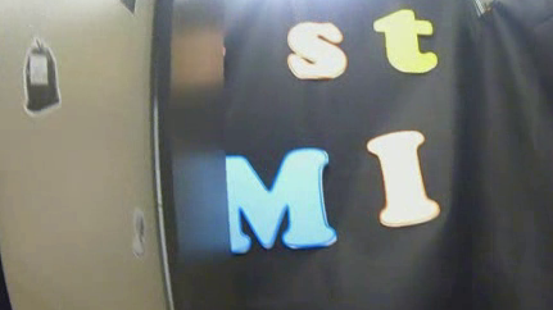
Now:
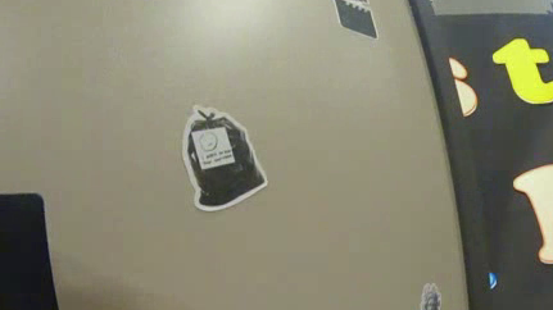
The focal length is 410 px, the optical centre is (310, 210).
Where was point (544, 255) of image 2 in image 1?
[385, 217]
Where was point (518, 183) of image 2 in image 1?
[372, 146]
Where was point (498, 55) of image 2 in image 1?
[379, 24]
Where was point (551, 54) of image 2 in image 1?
[435, 27]
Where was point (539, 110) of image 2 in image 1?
[410, 79]
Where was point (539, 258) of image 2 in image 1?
[379, 219]
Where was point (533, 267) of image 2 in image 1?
[372, 227]
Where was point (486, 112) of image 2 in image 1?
[354, 76]
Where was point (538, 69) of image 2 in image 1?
[418, 40]
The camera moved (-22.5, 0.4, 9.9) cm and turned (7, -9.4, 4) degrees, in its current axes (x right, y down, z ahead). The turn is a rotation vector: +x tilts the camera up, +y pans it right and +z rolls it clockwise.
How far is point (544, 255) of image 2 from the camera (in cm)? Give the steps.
Same point in image 1: (385, 217)
Lens distortion: too large to triangulate
Estimated depth ≈ 92.4 cm
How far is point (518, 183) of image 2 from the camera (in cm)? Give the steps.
Same point in image 1: (372, 146)
Lens distortion: too large to triangulate
Estimated depth ≈ 102.4 cm
